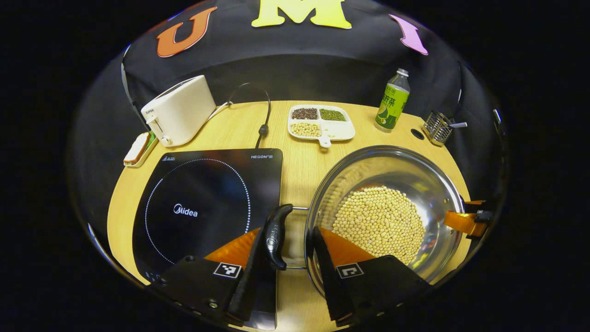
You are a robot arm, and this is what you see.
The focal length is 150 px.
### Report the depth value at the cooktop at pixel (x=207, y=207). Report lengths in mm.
162 millimetres

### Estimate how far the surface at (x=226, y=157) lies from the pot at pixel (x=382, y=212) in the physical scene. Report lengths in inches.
10.3 inches

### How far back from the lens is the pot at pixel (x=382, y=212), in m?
0.181 metres

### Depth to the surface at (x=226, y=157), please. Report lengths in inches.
8.7 inches

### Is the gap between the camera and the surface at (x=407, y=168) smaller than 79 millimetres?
no

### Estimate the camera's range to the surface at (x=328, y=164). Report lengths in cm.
26.1 centimetres

